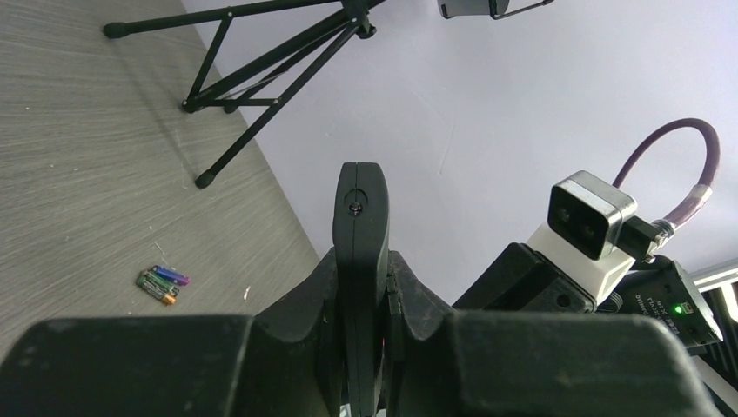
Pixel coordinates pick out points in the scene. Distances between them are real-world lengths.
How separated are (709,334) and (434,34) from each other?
625 mm

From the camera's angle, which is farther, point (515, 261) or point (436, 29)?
point (436, 29)

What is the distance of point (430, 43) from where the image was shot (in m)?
0.706

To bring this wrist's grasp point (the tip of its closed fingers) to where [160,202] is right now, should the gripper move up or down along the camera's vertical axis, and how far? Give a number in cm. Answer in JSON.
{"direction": "up", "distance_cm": 2.6}

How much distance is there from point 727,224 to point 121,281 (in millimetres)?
1040

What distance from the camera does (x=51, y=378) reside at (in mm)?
31

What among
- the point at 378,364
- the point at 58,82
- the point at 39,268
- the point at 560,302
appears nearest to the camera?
the point at 378,364

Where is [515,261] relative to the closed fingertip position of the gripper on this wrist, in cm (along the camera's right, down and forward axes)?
(9.7, 1.5, 9.0)

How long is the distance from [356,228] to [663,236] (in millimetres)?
199

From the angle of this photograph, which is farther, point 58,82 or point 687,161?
point 687,161

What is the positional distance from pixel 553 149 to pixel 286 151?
53.8 cm

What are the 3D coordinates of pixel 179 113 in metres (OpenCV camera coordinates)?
(-0.281, -0.143, 0.555)

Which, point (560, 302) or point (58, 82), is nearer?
point (560, 302)

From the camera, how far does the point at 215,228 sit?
52.6 centimetres

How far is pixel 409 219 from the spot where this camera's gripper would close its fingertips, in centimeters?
66.2

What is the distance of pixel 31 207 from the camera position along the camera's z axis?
31.1cm

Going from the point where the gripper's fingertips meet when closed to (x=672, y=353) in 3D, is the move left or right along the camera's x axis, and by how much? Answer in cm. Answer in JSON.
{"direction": "right", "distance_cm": 2.9}

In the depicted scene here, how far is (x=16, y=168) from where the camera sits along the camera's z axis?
0.312 meters

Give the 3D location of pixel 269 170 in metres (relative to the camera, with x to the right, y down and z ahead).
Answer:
(-0.203, -0.079, 0.765)

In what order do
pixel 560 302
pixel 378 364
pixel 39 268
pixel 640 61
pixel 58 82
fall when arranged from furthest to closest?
pixel 640 61
pixel 58 82
pixel 39 268
pixel 560 302
pixel 378 364

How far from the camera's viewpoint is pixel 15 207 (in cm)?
30.0

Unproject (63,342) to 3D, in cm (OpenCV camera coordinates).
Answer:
(-2.7, 1.2, 3.2)

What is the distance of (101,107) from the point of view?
422 mm

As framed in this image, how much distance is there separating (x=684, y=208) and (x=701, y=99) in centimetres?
67.7

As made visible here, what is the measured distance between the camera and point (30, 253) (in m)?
0.297

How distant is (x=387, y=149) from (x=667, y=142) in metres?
0.540

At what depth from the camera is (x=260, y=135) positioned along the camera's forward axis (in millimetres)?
778
